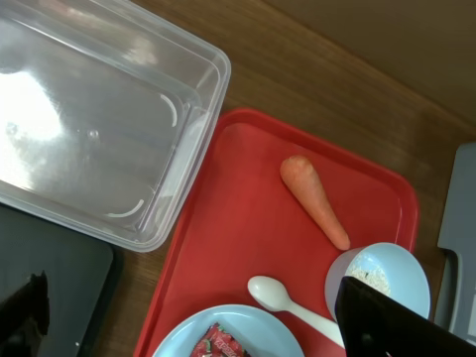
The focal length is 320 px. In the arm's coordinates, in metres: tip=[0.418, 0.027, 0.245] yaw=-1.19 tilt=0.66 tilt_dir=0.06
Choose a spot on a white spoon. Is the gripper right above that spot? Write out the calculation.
White spoon: at (268, 291)
Where the gripper would land: (145, 255)
Gap right in the image ~ 0.144 m
Gap up in the image ~ -0.046 m
Image right, in the arm's axes = (cos(yaw), sin(yaw)) = (cos(-1.19), sin(-1.19)) = (0.372, -0.928)
Image up, in the arm's axes = (-sin(yaw), cos(yaw)) = (0.928, 0.372)
Move = gap right * image right + gap up * image up = 0.144 * (0.372, -0.928) + (-0.046) * (0.928, 0.372) = (0.011, -0.151) m
Goal = tip + move = (0.418, 0.027) + (0.011, -0.151) = (0.429, -0.124) m
Distance to move = sqrt(0.011**2 + (-0.151)**2) = 0.151 m
Lined up (within 0.02 m)? 0.151 >= 0.02, so no
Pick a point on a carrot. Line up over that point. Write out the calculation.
Carrot: at (300, 178)
Where the gripper would land: (145, 255)
Gap right in the image ~ 0.176 m
Gap up in the image ~ 0.077 m
Image right, in the arm's axes = (cos(yaw), sin(yaw)) = (cos(-1.19), sin(-1.19)) = (0.372, -0.928)
Image up, in the arm's axes = (-sin(yaw), cos(yaw)) = (0.928, 0.372)
Move = gap right * image right + gap up * image up = 0.176 * (0.372, -0.928) + 0.077 * (0.928, 0.372) = (0.137, -0.135) m
Goal = tip + move = (0.418, 0.027) + (0.137, -0.135) = (0.555, -0.108) m
Distance to move = sqrt(0.137**2 + (-0.135)**2) = 0.192 m
Lined up already (within 0.02 m)? 0.192 >= 0.02, so no
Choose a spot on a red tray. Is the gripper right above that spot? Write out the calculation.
Red tray: at (248, 234)
Where the gripper would land: (145, 255)
Gap right in the image ~ 0.126 m
Gap up in the image ~ 0.015 m
Image right, in the arm's axes = (cos(yaw), sin(yaw)) = (cos(-1.19), sin(-1.19)) = (0.372, -0.928)
Image up, in the arm's axes = (-sin(yaw), cos(yaw)) = (0.928, 0.372)
Move = gap right * image right + gap up * image up = 0.126 * (0.372, -0.928) + 0.015 * (0.928, 0.372) = (0.061, -0.111) m
Goal = tip + move = (0.418, 0.027) + (0.061, -0.111) = (0.479, -0.084) m
Distance to move = sqrt(0.061**2 + (-0.111)**2) = 0.127 m
Lined up (within 0.02 m)? 0.127 >= 0.02, so no
